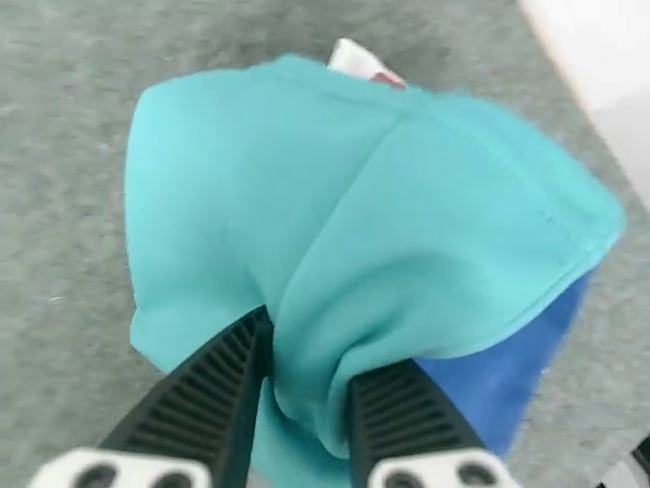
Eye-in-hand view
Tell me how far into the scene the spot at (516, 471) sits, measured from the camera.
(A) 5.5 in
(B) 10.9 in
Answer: (B)
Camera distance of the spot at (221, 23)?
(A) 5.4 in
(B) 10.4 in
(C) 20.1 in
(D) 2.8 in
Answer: (B)
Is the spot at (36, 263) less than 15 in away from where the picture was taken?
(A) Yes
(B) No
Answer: (A)
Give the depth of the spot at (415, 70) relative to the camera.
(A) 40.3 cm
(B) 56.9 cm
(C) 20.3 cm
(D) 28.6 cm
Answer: (D)
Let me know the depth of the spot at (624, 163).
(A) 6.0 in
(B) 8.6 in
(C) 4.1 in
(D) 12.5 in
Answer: (D)
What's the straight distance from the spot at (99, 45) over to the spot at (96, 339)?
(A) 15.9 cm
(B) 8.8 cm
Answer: (A)
